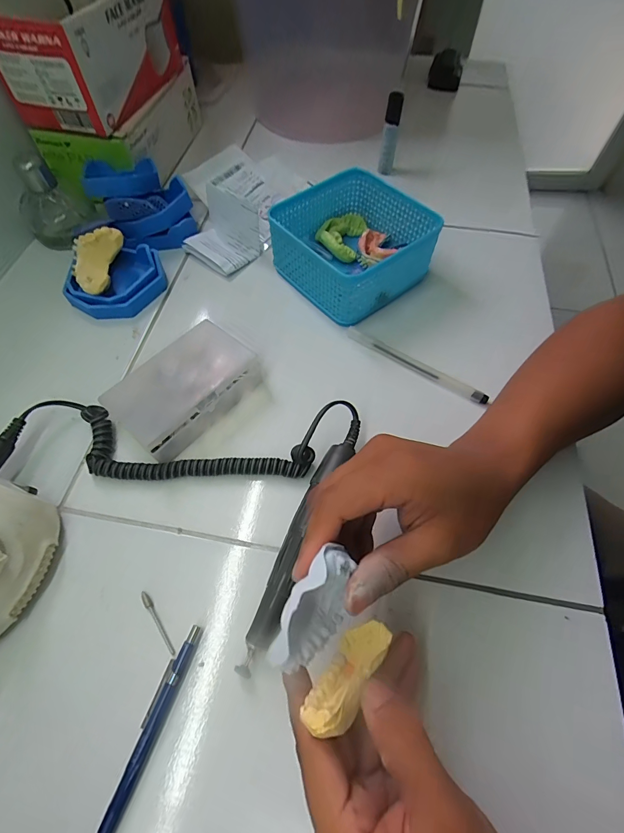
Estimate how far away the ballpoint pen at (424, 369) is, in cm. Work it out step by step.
Opposite edges: (348, 332), (489, 404)
Physical span across the line of sight ≈ 14.7 cm
Span in pixels = √((489 - 348)² + (404 - 332)²) = 158 px
Focal length ≈ 370 px
Depth = focal length · physical span / span in pixels = 370 · 14.7 / 158 = 34.4 cm
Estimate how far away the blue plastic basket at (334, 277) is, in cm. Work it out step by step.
Opposite edges: (297, 194), (410, 289)
Physical span across the line of sight ≈ 15.3 cm
Span in pixels = √((410 - 297)² + (289 - 194)²) = 148 px
Depth = focal length · physical span / span in pixels = 370 · 15.3 / 148 = 38.2 cm
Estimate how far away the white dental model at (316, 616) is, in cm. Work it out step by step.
Opposite edges: (341, 545), (282, 672)
Physical span across the line of sight ≈ 7.2 cm
Span in pixels = √((341 - 282)² + (672 - 545)²) = 140 px
Depth = focal length · physical span / span in pixels = 370 · 7.2 / 140 = 19.0 cm
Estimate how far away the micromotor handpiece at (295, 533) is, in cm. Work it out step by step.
Opposite edges: (352, 420), (244, 676)
Physical span across the line of sight ≈ 19.6 cm
Span in pixels = √((352 - 244)² + (676 - 420)²) = 278 px
Depth = focal length · physical span / span in pixels = 370 · 19.6 / 278 = 26.1 cm
